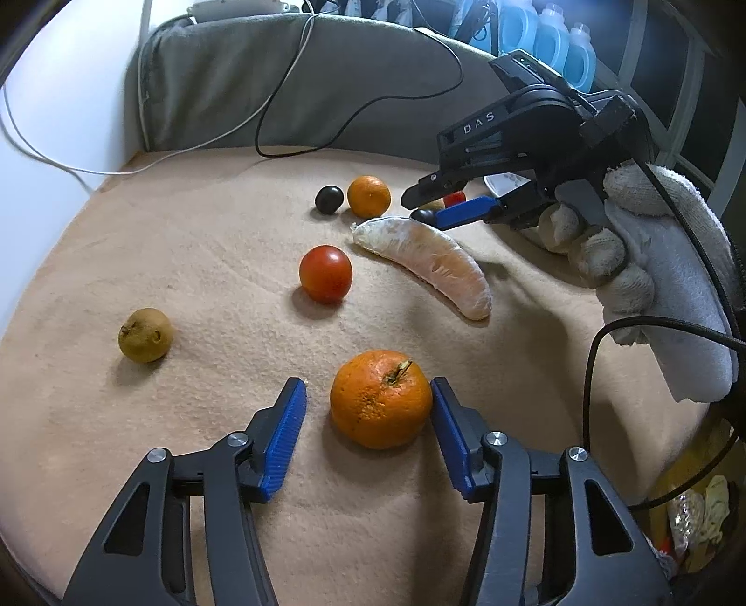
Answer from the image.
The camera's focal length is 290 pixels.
(1) Where along the depth axis is the large orange at (382, 396), counting from the camera? In cm, please. Return JSON.
Solution: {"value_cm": 9.8}
(2) How wide is the large orange at (382, 396), so I know how far to open the claw? In cm, please. Return JSON.
Solution: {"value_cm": 3.8}
(3) Work out how far the large orange at (382, 396) is from the peeled pomelo segment at (410, 243). In cm, please. Return JSON.
Solution: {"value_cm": 12.3}
